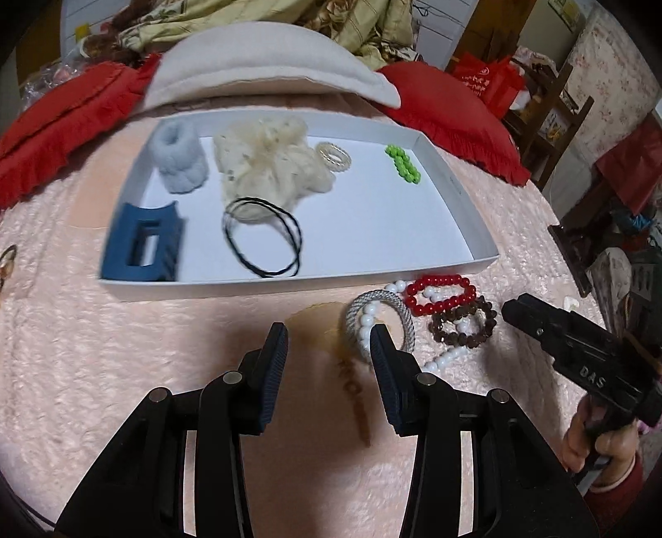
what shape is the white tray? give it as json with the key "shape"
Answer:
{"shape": "rectangular"}
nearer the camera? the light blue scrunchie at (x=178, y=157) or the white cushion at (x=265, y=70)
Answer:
The light blue scrunchie is closest.
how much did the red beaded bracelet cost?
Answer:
i can't tell what it cost from a photo.
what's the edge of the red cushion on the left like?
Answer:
it has a ruffled, frilly edge.
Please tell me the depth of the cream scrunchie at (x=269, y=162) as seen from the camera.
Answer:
It's 19.3 centimetres away.
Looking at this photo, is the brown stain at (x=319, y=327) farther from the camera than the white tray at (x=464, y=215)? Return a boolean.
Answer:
False
